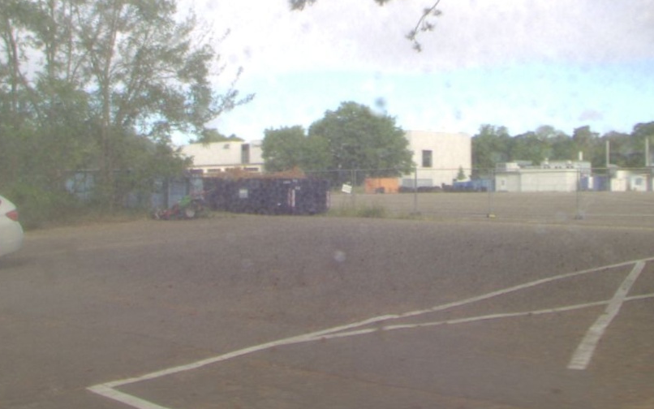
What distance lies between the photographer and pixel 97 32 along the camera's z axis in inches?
1100

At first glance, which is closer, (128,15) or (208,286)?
(208,286)

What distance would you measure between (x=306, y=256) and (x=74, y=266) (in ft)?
13.0

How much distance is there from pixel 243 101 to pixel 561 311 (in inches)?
707

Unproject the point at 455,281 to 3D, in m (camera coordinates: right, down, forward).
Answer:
(1.72, 0.98, 10.72)

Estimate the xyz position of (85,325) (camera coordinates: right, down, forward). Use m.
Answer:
(-2.50, 1.19, 8.23)

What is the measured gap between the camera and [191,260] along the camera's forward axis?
13.8 metres

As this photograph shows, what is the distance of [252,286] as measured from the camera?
10788 mm

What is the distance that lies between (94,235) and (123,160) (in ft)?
21.8

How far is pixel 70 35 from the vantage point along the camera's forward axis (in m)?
23.8

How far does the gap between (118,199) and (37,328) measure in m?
18.5

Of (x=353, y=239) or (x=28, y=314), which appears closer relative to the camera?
(x=28, y=314)

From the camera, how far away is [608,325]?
7.67 meters

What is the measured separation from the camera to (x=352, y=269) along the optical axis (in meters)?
12.2

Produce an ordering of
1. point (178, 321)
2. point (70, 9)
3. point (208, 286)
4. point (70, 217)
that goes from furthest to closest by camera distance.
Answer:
point (70, 9), point (70, 217), point (208, 286), point (178, 321)

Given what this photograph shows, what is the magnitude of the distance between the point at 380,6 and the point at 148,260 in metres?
6.30

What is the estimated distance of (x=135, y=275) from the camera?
39.5 ft

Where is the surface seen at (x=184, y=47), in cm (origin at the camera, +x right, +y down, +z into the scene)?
(-458, -485, 2528)

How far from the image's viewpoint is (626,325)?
25.0ft

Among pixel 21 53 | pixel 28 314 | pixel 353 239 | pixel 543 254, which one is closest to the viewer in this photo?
pixel 28 314

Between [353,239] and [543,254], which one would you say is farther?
[353,239]

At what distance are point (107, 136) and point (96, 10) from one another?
456 cm

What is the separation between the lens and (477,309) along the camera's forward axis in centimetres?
879
